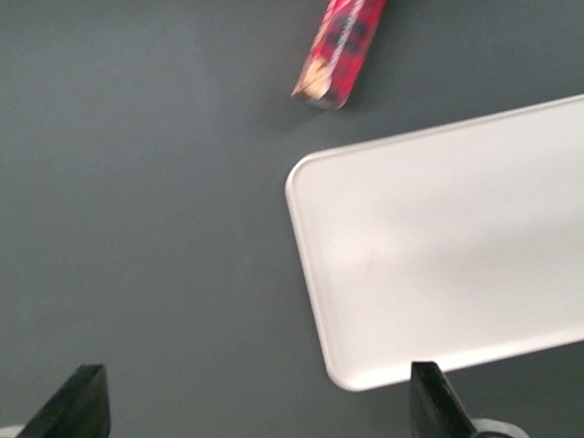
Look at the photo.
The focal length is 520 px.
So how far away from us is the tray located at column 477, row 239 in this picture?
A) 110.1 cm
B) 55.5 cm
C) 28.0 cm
B
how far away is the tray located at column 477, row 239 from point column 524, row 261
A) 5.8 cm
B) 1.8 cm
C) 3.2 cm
A
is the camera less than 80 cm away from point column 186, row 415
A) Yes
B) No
A
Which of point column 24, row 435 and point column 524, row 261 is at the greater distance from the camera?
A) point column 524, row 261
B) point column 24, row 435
A
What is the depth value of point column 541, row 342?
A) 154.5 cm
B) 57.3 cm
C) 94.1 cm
B
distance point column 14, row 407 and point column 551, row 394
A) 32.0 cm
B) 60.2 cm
B
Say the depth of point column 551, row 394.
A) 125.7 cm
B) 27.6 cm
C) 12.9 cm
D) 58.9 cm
D
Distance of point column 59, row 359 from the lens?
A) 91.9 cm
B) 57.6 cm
B
